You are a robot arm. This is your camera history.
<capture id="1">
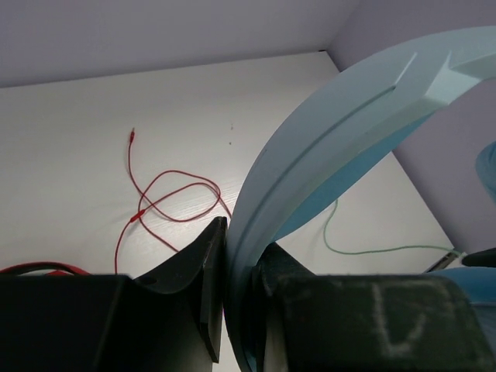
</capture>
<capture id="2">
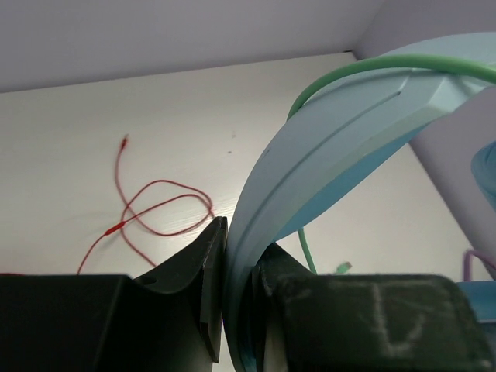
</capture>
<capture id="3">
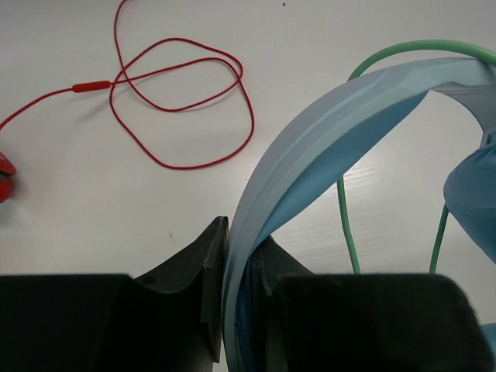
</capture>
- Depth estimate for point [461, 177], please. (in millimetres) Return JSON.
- {"result_mm": 144}
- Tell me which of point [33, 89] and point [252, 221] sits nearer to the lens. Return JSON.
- {"result": "point [252, 221]"}
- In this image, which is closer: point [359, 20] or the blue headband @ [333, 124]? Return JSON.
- {"result": "blue headband @ [333, 124]"}
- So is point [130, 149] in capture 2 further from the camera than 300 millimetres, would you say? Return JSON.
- {"result": true}
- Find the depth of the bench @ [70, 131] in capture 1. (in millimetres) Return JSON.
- {"result_mm": 571}
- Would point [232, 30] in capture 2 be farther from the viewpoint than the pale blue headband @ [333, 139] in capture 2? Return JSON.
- {"result": true}
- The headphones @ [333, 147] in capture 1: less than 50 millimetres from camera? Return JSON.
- {"result": false}
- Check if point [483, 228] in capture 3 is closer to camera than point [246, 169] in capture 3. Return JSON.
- {"result": true}
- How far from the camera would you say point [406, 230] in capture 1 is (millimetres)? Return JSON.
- {"result_mm": 782}
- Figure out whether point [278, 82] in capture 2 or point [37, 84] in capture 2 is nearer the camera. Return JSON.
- {"result": "point [37, 84] in capture 2"}
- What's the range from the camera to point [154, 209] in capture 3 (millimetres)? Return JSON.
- {"result_mm": 328}
